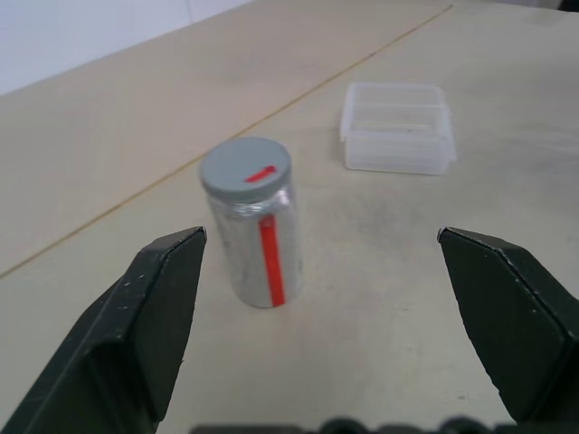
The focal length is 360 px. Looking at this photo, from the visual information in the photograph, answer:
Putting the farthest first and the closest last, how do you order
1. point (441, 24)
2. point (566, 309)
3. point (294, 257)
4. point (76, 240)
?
point (441, 24), point (76, 240), point (294, 257), point (566, 309)

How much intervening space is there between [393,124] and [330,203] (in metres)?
0.142

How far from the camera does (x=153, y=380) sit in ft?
0.218

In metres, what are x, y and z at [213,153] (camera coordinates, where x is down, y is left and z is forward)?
(-0.035, 0.040, 0.189)

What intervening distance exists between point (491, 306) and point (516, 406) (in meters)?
0.020

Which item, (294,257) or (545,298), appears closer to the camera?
(545,298)

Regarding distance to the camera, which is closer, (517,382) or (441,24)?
(517,382)

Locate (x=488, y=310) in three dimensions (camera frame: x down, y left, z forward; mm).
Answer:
(21, -45, 79)

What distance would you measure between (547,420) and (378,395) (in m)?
0.138

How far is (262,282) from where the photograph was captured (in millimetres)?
219

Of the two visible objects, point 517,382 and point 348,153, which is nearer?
point 517,382

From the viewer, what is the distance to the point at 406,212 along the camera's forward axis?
11.26 inches

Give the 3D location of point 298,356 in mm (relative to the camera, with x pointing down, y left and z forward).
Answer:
(82, -6, 210)

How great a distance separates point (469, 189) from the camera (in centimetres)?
29.8

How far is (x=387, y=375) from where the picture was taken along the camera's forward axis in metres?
0.197

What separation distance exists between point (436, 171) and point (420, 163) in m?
0.016

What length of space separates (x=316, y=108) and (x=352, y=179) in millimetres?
134

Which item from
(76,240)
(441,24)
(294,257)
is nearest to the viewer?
(294,257)

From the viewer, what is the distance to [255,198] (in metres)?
0.178

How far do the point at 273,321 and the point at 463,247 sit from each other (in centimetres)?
16.1

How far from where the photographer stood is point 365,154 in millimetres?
324

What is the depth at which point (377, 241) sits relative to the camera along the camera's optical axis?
0.876 feet

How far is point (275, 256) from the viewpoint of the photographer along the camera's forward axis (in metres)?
0.208
